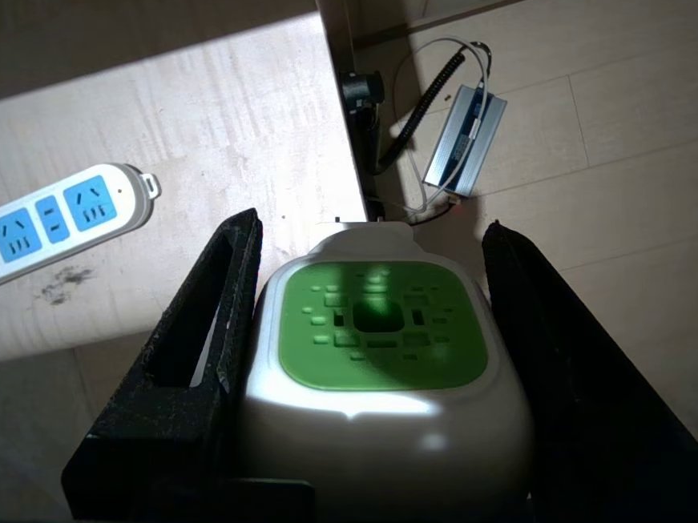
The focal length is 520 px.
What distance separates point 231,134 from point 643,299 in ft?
3.525

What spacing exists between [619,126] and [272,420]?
1269 mm

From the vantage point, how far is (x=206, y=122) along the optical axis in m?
0.429

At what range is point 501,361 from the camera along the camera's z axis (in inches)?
3.22

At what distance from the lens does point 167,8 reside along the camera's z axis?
42.9 centimetres

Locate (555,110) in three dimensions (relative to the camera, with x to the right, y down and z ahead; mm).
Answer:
(458, -336, 1155)

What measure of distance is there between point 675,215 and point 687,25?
0.407m

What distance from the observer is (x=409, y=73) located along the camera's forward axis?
117.2cm

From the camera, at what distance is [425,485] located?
7.0 centimetres

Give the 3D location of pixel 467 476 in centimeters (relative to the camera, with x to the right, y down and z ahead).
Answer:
(1.6, 2.9, 7.1)

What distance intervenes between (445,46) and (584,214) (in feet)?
1.596

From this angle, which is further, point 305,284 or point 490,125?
point 490,125

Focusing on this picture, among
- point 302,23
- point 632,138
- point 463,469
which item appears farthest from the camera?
point 632,138

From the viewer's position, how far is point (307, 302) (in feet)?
0.298

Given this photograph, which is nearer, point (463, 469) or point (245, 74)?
point (463, 469)

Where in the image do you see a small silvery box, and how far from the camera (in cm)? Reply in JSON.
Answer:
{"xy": [465, 142], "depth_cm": 116.3}

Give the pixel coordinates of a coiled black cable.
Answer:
[420, 112]

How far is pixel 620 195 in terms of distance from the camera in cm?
115.4

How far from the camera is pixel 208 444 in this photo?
68mm
